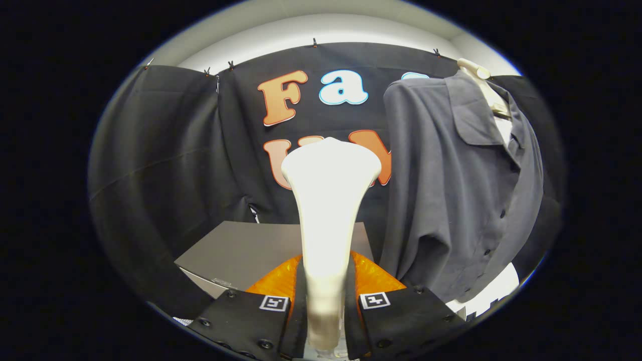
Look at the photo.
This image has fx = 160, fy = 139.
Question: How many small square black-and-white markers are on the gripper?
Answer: Two

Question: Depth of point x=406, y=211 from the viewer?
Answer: 8.1 inches

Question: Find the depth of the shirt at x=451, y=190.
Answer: 6.8 inches

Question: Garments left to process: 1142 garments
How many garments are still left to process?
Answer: 1142 garments

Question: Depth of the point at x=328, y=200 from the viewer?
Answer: 4.9 inches

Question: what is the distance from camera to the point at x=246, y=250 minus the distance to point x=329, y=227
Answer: 10.8 inches

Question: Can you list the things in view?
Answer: Dark grey garment, hanger, black curtain, large letters, white object, grey flat surface, gripper with markers

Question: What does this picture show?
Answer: A wide-angle view from a gripper holding or facing a white, wide-topped object, with a dark grey buttoned garment on a hanger and a black curtain with large letters behind it.

